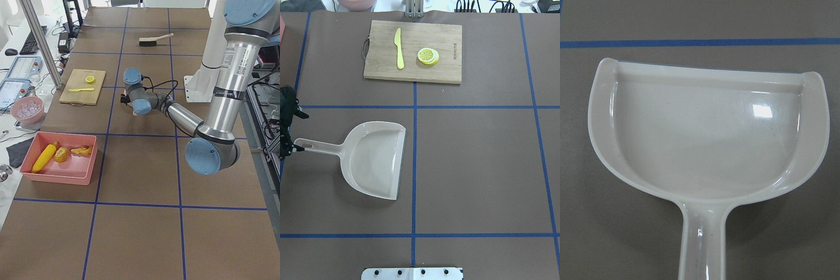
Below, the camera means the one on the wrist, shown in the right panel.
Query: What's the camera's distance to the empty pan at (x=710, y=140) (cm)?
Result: 27.0 cm
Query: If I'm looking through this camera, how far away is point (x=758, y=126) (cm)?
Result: 27.6 cm
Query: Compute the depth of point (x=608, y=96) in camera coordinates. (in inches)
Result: 10.9 in
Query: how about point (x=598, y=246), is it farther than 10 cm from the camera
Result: yes
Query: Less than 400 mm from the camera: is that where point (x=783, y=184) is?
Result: yes
